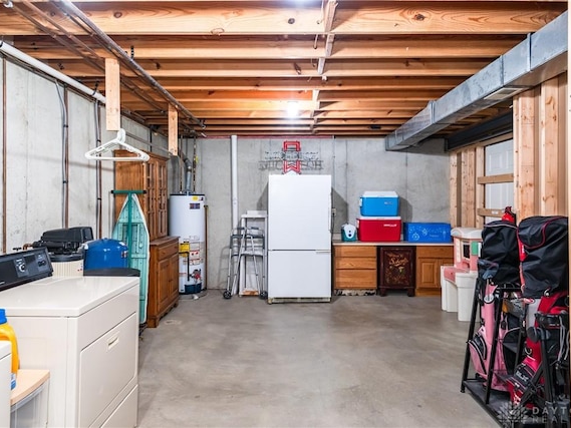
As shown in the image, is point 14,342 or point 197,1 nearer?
point 14,342

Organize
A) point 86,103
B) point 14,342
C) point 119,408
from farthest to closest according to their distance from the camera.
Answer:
1. point 86,103
2. point 119,408
3. point 14,342

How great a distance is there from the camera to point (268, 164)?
622 cm

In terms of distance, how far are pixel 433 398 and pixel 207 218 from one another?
4.40 m

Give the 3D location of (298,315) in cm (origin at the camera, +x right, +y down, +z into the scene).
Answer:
(16, 127, 472)

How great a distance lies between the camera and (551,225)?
6.34 ft

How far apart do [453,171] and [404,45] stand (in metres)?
3.94

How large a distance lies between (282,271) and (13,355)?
3.89 metres

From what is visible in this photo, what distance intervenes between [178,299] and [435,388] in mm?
3547

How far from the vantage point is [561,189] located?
2794 mm

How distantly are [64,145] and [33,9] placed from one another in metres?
1.42

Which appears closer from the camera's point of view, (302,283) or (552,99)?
(552,99)

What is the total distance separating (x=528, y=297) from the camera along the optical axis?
2.01 m

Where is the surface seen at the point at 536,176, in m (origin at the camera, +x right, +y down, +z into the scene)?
(2.01, -0.30, 3.00)

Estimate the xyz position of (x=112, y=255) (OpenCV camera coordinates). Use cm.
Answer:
(-152, 36, 332)

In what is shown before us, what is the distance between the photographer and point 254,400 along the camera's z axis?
8.73 ft

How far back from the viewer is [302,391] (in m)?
2.79

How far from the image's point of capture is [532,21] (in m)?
2.38

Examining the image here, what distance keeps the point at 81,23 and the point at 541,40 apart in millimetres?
2800

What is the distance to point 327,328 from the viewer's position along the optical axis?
420cm

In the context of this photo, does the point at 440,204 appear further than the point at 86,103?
Yes

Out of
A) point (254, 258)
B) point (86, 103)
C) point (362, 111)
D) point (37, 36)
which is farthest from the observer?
point (254, 258)

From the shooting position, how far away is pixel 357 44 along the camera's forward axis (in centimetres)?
276
